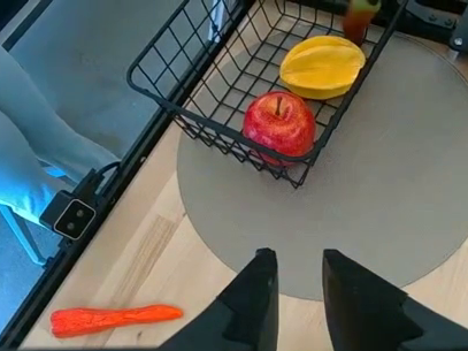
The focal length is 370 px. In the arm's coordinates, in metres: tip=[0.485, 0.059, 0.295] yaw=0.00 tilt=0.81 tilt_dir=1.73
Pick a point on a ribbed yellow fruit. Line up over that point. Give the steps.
Ribbed yellow fruit: pixel (322, 63)
Where the gripper would land: (324, 346)
Offset right in the picture ≈ 0.017 m
Offset up in the picture ≈ 0.309 m
Picture right, in the arm's axes = (cos(yaw), sin(yaw)) = (cos(0.00), sin(0.00)) = (1.000, 0.000)
Picture up, in the arm's axes = (-sin(yaw), cos(yaw)) = (0.000, 1.000)
Move = offset right × picture right + offset up × picture up = 0.017 × (1.000, 0.000) + 0.309 × (0.000, 1.000) = (0.017, 0.309) m
Target = tip + move = (0.485, 0.059) + (0.017, 0.309) = (0.502, 0.368) m
Distance to move = √(0.017² + 0.309²) = 0.309 m
Lined up before moving (within 0.02 m)? 0.309 ≥ 0.02, so no
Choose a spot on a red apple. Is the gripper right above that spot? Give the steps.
Red apple: pixel (279, 126)
Where the gripper would land: (324, 346)
Offset right in the picture ≈ -0.033 m
Offset up in the picture ≈ 0.214 m
Picture right, in the arm's axes = (cos(yaw), sin(yaw)) = (cos(0.00), sin(0.00)) = (1.000, 0.000)
Picture up, in the arm's axes = (-sin(yaw), cos(yaw)) = (0.000, 1.000)
Move = offset right × picture right + offset up × picture up = -0.033 × (1.000, 0.000) + 0.214 × (0.000, 1.000) = (-0.033, 0.214) m
Target = tip + move = (0.485, 0.059) + (-0.033, 0.214) = (0.452, 0.273) m
Distance to move = √((-0.033)² + 0.214²) = 0.217 m
Lined up (within 0.02 m)? 0.217 ≥ 0.02, so no
